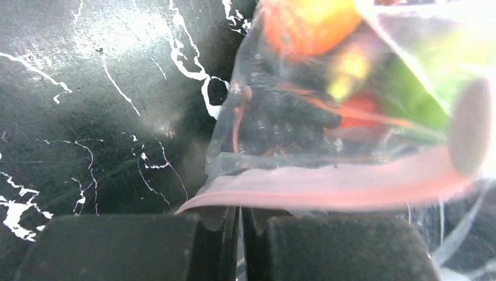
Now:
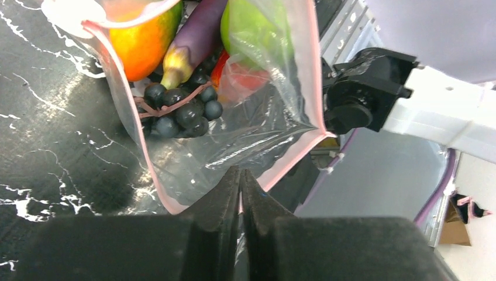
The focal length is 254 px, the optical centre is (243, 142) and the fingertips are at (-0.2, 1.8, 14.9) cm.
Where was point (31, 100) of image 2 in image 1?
[97, 74]
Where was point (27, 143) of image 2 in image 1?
[63, 128]
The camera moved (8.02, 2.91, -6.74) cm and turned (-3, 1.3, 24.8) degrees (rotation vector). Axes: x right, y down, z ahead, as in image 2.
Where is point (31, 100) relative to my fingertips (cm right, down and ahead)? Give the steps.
In image 1: (97, 74)
Lens distortion: small
With the camera's turn undone = (97, 74) rotated by (3, -1.3, -24.8) degrees = (70, 130)
Parallax in x = 70 - 31 = 39 px
Pixels from centre = 70 - 243 = -173 px
Depth = (focal length * move right - pixels from centre * move ahead) / parallax = (254 * 8.02 - (-173) * (-6.74)) / 39 = (2037.08 - 1166.02) / 39 = 871.06 / 39 = 22.3 cm
Right of the camera: about -19.0 cm
Down from the camera: about -3.8 cm
From the fingertips = (right, down, depth) - fingertips = (-19.0, -3.8, 22.3) - (-0.2, 1.8, 14.9) = (-18.8, -5.6, 7.4) cm
Between the fingers? no
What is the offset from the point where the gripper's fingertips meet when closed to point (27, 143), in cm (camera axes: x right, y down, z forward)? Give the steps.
In image 1: (63, 128)
Lens distortion: small
With the camera's turn undone = (63, 128) rotated by (3, -1.3, -24.8) degrees = (63, 194)
Parallax in y = 194 - 143 = 51 px
Pixels from centre = 194 - 142 = 52 px
Depth = (focal length * move down - pixels from centre * move ahead) / parallax = (254 * 2.91 - 52 * (-6.74)) / 51 = (739.14 - (-350.48)) / 51 = 1089.62 / 51 = 21.4 cm
Right of the camera: about -18.6 cm
Down from the camera: about 0.0 cm
From the fingertips = (right, down, depth) - fingertips = (-18.6, 0.0, 21.4) - (-0.2, 1.8, 14.9) = (-18.4, -1.8, 6.5) cm
Between the fingers? no
